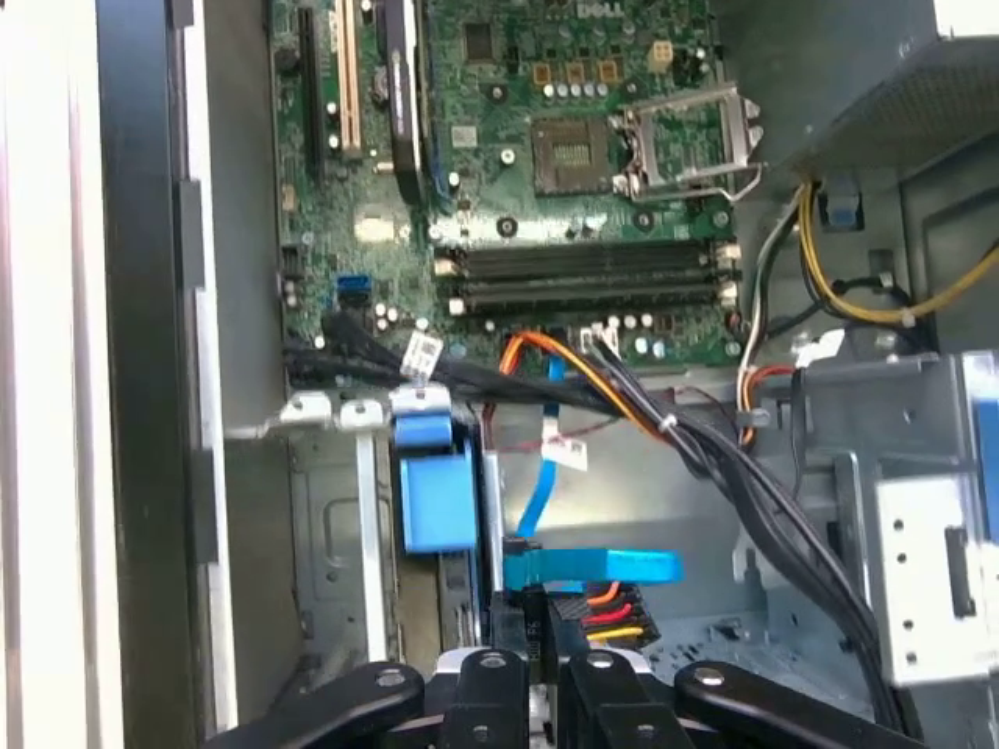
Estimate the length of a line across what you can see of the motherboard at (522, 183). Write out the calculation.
True span ≈ 23.9 cm
Edges: (278, 183), (729, 183)
Apparent span = 729 − 278 = 451 px
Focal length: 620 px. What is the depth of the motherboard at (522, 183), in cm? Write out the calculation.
Distance = focal length × true span ÷ apparent span = 620 × 23.9 ÷ 451 = 32.9 cm
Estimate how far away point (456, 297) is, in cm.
31.2
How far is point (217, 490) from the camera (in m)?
0.170
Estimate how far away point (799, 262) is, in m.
0.349
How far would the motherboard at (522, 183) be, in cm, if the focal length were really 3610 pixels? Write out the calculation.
Distance = focal length × true span ÷ apparent span = 3610 × 23.9 ÷ 451 = 191.3 cm
